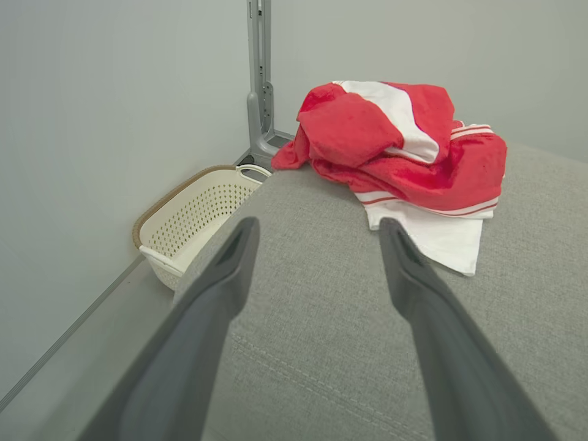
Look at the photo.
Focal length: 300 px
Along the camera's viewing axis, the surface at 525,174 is 37.9 cm out.
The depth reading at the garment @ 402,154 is 29.3 cm.
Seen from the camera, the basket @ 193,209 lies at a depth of 70.9 cm.
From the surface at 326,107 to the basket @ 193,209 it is 46.6 cm.
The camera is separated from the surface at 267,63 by 89.7 cm.
